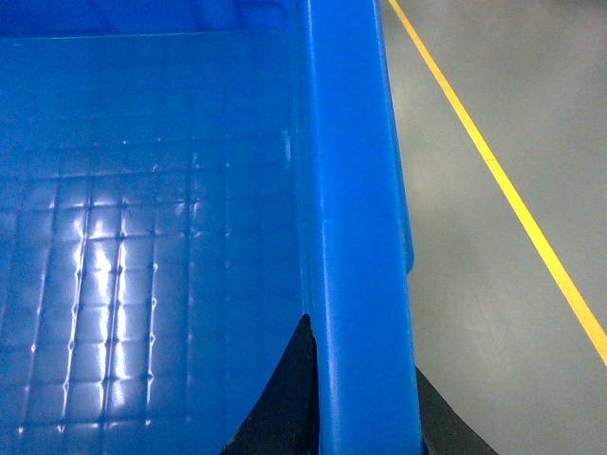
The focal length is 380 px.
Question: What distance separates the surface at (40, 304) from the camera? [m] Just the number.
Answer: 0.221

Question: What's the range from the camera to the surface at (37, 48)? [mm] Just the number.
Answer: 267

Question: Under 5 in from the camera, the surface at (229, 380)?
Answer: No.

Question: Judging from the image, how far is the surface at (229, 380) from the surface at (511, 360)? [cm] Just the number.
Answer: 107.7

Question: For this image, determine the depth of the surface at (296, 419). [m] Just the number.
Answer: 0.061

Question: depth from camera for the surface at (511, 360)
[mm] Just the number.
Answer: 1056

